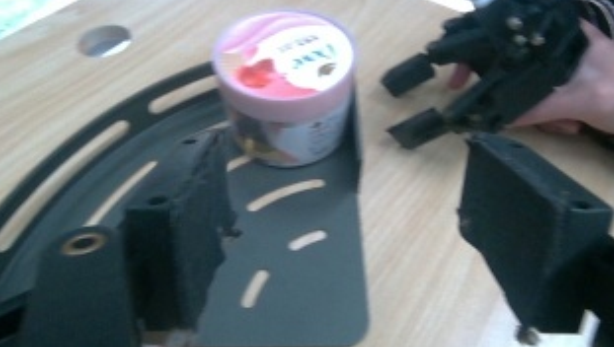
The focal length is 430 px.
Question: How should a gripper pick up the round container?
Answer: Grip its sides gently, keeping it upright.

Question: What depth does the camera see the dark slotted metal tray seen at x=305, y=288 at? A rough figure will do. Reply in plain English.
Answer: The camera is 26 cm from the dark slotted metal tray seen at x=305, y=288.

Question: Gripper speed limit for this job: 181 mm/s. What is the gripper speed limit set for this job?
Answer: The gripper speed limit is 181 mm/s.

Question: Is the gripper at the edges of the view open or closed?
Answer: The gripper is open.

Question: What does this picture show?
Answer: A round tub with a pink lid sits on a dark slotted plate on a wood-grain table, with black gripper jaws in the foreground and a hand by another black mechanical device at the upper right.

